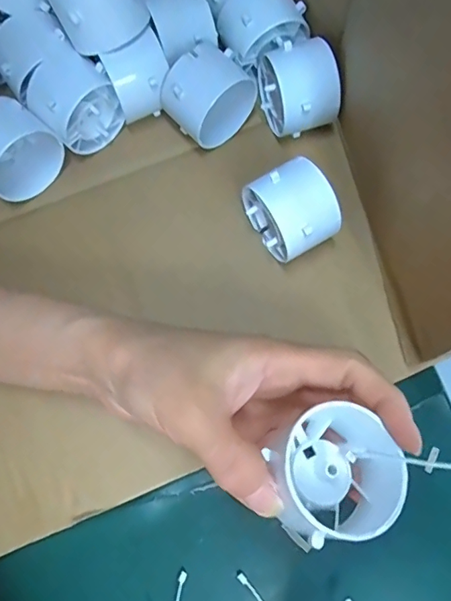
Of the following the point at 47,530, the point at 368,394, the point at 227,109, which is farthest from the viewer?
the point at 227,109

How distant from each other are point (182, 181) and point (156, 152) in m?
0.03

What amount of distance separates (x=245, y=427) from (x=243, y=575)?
98 mm

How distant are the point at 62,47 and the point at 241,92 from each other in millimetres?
109

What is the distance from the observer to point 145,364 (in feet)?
0.64

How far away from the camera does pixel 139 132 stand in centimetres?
31.8

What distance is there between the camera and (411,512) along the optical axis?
0.27m

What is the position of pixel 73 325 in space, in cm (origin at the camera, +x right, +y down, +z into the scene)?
(-6.7, 1.1, 21.3)

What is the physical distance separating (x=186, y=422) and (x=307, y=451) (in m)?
0.06

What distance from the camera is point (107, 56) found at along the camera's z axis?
0.28 m

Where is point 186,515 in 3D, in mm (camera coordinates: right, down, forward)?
(-22, 120, 270)

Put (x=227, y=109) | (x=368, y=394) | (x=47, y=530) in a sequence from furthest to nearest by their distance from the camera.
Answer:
(x=227, y=109) → (x=47, y=530) → (x=368, y=394)

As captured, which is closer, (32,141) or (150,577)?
(150,577)

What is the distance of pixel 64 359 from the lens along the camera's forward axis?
0.706 feet

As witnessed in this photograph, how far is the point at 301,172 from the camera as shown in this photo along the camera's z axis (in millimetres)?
259

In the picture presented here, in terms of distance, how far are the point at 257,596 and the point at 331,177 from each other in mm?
249

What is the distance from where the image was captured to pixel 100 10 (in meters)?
0.26

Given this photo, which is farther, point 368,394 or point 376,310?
point 376,310

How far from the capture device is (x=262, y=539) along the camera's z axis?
266mm

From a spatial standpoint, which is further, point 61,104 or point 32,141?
point 32,141

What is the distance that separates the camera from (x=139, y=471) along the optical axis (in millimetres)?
260

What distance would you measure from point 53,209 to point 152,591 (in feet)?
0.76

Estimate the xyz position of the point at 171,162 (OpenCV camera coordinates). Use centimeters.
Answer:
(-3.5, -9.0, 31.5)
